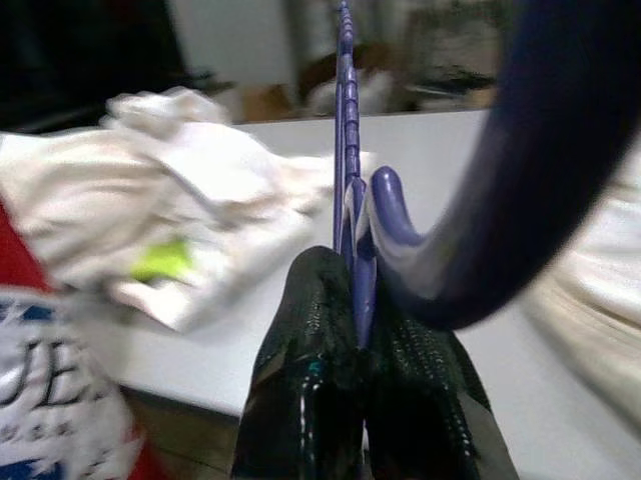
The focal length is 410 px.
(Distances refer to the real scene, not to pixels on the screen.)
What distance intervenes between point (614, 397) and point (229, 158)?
32.0cm

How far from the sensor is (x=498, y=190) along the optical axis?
5.1 cm

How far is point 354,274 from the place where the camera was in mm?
77

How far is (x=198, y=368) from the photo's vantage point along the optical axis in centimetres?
28.2

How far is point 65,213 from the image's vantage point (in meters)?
0.353

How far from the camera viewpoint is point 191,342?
0.304 metres

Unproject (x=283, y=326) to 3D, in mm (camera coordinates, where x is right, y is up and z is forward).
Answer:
(-6, -14, 64)

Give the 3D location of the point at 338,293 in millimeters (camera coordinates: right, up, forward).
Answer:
(3, -10, 70)

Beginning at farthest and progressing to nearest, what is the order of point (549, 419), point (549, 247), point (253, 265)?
1. point (253, 265)
2. point (549, 419)
3. point (549, 247)

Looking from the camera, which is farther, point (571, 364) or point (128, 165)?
point (128, 165)

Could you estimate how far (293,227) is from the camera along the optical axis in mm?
402

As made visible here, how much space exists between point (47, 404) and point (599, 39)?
0.259 m

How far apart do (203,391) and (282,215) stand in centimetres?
19.2

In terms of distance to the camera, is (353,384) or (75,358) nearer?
(353,384)

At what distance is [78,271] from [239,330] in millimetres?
160

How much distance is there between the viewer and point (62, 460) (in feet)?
0.691

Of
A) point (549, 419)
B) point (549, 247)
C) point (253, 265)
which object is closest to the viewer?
point (549, 247)

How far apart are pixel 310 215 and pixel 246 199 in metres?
0.101

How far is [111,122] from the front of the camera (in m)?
0.463

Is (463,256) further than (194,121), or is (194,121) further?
(194,121)

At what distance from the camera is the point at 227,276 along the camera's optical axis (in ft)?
1.039

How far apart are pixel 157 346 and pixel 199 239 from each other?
0.105m

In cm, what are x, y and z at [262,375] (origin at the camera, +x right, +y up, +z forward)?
(-0.8, -2.1, 6.0)
